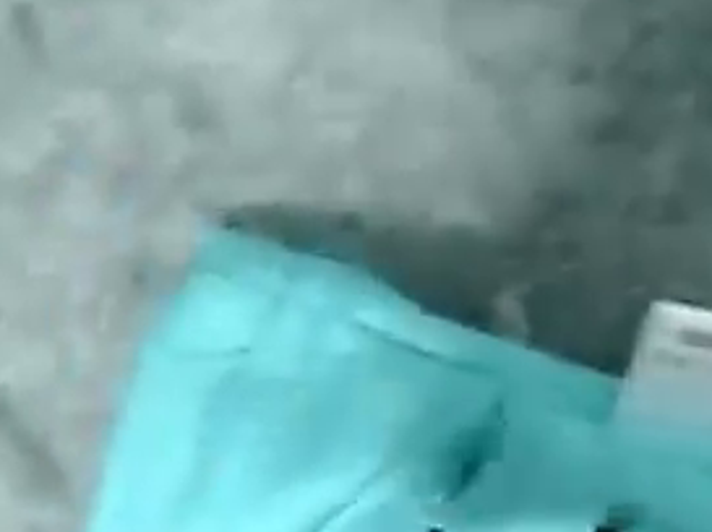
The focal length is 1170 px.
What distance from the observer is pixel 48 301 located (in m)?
0.145

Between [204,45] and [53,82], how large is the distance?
1.7 centimetres

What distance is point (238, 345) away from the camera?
0.142m

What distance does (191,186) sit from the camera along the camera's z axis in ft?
0.453

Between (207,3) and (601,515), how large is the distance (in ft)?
0.239

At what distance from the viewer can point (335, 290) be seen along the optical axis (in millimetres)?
140

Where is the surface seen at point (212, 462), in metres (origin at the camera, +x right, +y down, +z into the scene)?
(-0.017, 0.023, 0.143)

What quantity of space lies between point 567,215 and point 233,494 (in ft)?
0.169

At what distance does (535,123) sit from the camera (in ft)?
0.430

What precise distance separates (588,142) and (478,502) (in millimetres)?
45

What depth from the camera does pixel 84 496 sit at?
15.4 centimetres

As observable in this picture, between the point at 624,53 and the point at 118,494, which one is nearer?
the point at 624,53

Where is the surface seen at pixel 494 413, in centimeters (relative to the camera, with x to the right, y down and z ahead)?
(1.6, 1.7, 13.7)

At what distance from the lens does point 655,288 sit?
13.6cm

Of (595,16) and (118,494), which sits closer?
(595,16)

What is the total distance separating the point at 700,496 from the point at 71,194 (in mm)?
81

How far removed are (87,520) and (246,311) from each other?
1.47 inches

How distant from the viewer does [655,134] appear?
0.130 metres

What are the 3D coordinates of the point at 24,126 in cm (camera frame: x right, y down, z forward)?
(-3.5, -1.5, 13.7)

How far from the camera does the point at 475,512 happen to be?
0.140 meters
